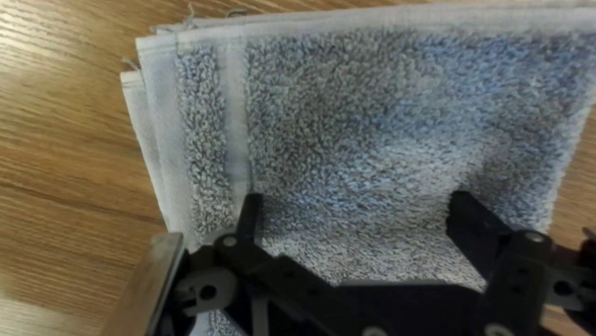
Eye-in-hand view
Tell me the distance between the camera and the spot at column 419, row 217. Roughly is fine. It's about 164 mm away.
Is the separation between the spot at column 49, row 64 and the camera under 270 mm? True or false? true
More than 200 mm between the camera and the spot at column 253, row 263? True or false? false
